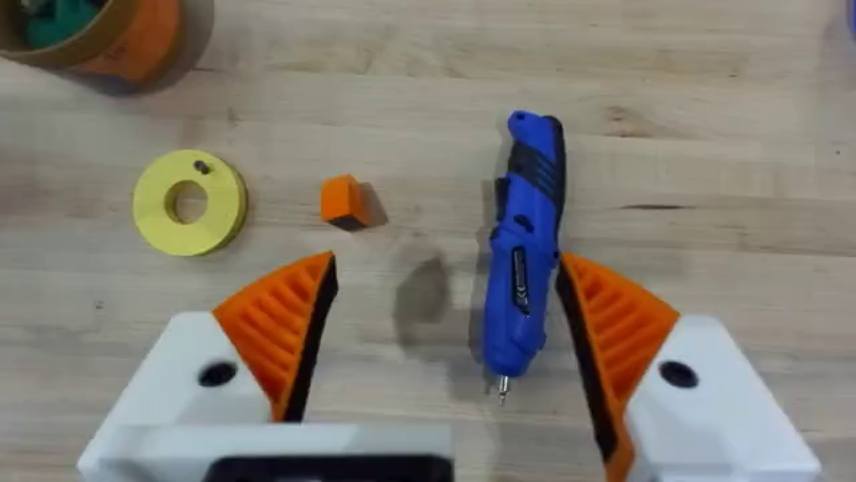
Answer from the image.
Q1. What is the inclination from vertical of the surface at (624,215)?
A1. About 90 deg

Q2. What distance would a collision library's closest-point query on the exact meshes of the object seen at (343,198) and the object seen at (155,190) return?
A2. About 3.4 inches

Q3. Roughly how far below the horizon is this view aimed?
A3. About 86 deg

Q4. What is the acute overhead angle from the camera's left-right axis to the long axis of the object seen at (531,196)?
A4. About 83 deg

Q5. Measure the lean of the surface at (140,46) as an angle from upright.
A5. About 6 deg

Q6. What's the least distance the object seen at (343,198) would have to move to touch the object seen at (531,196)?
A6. About 3.9 inches

